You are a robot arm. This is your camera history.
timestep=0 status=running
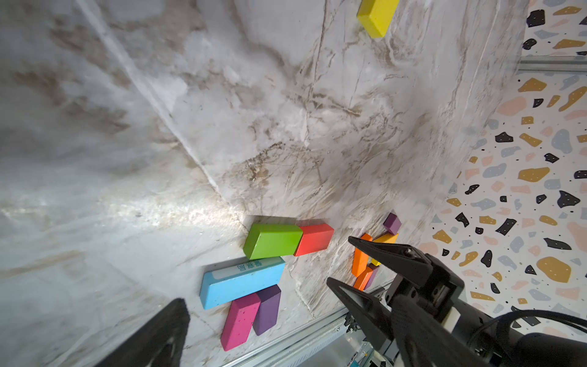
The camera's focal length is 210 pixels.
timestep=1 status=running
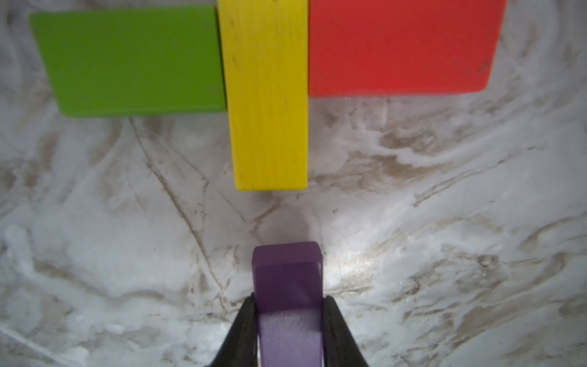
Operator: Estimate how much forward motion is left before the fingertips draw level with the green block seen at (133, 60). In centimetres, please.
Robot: Approx. 1.8 centimetres.
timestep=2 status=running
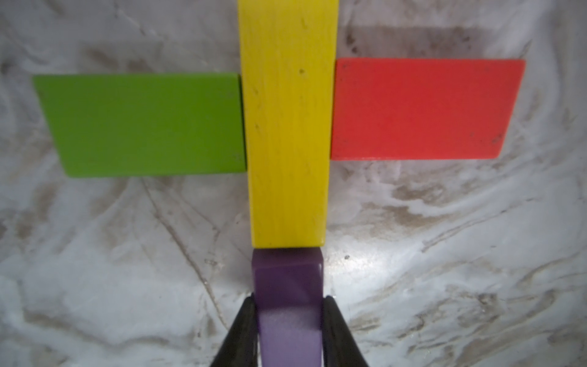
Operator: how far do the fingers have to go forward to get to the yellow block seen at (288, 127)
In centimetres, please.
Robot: 0.6 centimetres more.
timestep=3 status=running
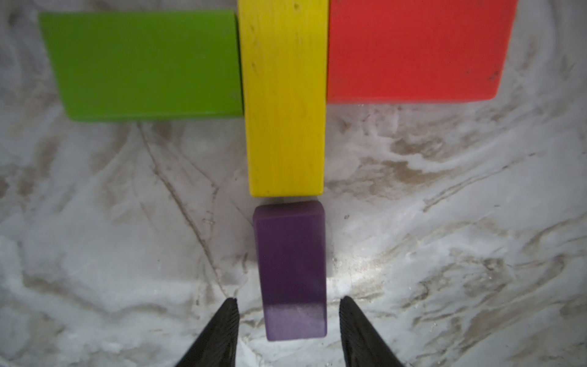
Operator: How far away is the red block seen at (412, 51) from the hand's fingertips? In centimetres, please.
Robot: 10.5 centimetres in a straight line.
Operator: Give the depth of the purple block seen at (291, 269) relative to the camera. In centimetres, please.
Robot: Estimated at 8.8 centimetres.
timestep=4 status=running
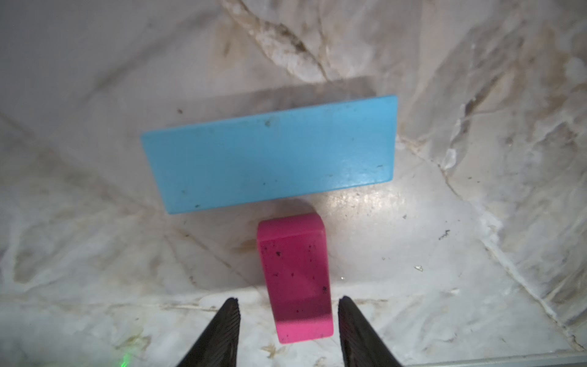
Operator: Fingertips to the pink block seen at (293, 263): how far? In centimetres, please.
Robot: I'd put it at 2.3 centimetres.
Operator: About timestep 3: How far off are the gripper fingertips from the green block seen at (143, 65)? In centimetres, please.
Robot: Looks like 10.4 centimetres.
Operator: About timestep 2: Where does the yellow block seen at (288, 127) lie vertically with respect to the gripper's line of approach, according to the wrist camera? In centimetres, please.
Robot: 7.5 centimetres up in the tool frame.
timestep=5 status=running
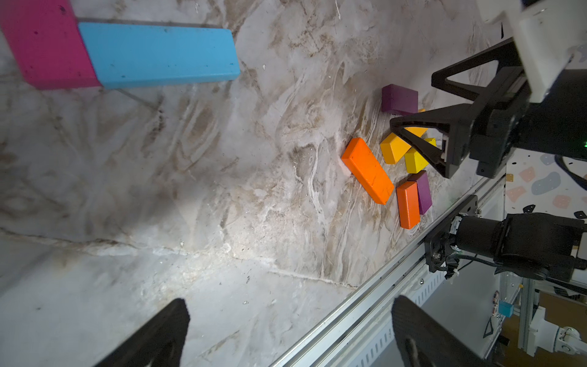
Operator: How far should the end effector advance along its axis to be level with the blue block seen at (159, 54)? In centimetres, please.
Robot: The blue block seen at (159, 54) is 9.2 centimetres ahead.
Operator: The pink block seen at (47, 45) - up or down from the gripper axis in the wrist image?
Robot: Up, in the image.
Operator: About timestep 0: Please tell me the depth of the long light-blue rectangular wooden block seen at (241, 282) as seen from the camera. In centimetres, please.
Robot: I'd say 19.7 centimetres.
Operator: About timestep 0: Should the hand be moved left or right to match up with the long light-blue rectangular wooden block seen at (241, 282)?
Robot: Left for the long light-blue rectangular wooden block seen at (241, 282).
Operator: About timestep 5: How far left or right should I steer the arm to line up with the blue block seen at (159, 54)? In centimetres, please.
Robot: Roughly 8.3 centimetres left for the blue block seen at (159, 54).
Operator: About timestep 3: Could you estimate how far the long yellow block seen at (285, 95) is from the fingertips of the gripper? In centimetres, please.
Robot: The gap is 8.4 centimetres.
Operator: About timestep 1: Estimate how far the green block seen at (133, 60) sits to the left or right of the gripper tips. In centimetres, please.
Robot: Close to 5.2 centimetres left.
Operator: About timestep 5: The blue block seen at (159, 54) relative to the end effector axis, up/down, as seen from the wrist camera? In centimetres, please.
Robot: Approximately 10.1 centimetres up.
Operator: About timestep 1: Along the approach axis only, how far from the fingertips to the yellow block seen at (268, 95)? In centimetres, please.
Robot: 1.5 centimetres in the pointing direction.
